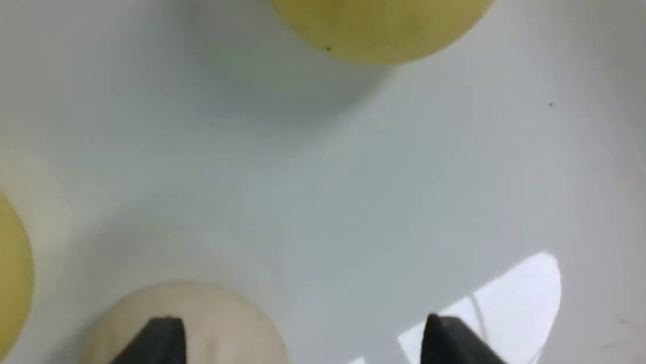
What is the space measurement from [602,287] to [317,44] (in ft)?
0.36

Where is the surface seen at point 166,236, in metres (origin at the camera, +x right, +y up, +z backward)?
(-0.041, -0.014, -0.185)

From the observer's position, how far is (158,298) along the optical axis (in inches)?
6.87

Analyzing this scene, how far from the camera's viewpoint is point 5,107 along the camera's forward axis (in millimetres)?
172

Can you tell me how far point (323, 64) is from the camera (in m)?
0.18

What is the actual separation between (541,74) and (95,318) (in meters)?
0.14

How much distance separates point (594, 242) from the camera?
19.9 centimetres

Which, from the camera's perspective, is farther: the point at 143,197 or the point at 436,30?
the point at 143,197

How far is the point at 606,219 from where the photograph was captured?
0.651ft

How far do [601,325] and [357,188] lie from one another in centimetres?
8.0

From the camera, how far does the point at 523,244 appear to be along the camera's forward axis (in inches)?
7.86

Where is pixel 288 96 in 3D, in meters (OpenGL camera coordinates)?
(-0.009, 0.022, -0.183)

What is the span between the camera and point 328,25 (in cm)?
14.5

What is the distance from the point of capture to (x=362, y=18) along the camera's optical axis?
143mm

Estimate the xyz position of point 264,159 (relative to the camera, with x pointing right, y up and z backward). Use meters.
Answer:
(-0.015, 0.006, -0.185)

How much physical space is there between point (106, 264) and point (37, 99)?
1.82 inches

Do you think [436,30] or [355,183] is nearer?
[436,30]

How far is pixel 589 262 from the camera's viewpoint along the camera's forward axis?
200mm

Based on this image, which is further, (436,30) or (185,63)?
(185,63)

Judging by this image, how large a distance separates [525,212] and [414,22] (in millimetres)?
79

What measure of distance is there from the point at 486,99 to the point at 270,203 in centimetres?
6.3
